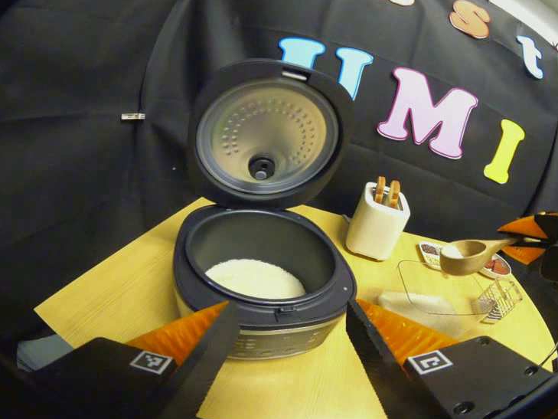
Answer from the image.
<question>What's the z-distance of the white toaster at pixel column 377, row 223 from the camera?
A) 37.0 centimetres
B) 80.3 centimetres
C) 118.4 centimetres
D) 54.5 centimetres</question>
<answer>D)</answer>
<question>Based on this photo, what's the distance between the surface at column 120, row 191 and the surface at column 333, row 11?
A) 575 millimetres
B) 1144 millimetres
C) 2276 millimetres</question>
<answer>B)</answer>
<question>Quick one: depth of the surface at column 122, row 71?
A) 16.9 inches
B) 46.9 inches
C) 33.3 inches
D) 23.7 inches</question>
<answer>D)</answer>
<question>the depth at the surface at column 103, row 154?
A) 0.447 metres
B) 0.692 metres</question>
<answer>B)</answer>
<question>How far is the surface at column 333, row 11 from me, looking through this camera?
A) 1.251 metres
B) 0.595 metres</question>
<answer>B)</answer>
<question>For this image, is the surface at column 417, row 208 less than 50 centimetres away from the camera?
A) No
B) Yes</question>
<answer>A)</answer>
